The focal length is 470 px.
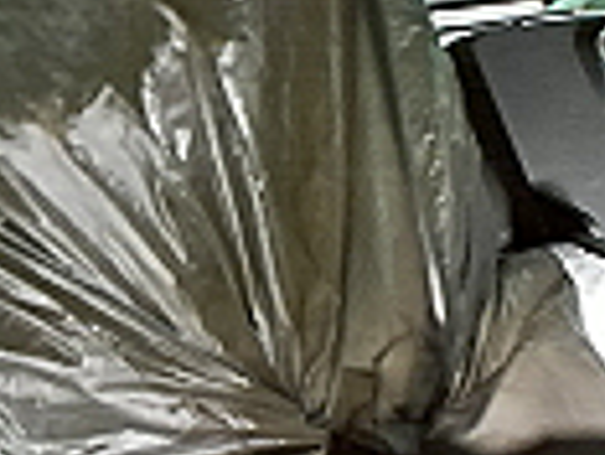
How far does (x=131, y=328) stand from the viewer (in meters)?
0.151

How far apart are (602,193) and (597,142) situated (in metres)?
0.058

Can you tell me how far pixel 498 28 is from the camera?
1.768 feet

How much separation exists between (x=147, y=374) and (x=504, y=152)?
0.457 m

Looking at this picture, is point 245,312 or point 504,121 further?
point 504,121

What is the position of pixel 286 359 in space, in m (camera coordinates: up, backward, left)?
(-0.041, -0.146, 0.005)

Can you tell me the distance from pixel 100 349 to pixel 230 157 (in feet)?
0.251

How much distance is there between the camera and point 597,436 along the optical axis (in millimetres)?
125

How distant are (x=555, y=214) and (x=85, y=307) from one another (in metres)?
0.466

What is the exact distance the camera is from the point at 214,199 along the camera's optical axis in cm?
14.6

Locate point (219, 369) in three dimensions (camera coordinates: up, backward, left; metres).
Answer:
(-0.045, -0.149, 0.027)

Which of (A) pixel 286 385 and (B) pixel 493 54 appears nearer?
(A) pixel 286 385

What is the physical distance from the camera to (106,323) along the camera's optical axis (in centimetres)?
15.2

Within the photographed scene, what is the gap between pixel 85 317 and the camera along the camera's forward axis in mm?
153

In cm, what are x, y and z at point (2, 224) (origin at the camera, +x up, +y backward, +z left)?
(0.1, -15.6, 10.2)

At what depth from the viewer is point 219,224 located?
0.146 m

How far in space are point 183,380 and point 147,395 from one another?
1.5cm

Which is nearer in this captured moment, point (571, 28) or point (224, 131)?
point (224, 131)

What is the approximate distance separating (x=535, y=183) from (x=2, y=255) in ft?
1.597

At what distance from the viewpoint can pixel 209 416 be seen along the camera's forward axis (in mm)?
152

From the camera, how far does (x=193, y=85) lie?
5.66 inches
